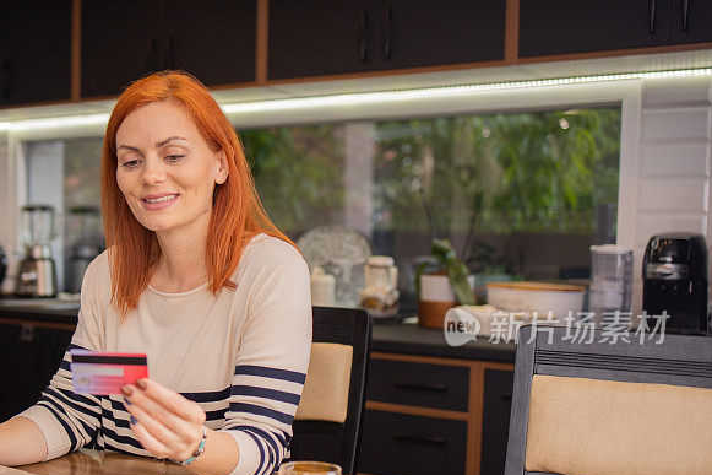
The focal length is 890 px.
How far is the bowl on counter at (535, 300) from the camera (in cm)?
275.0
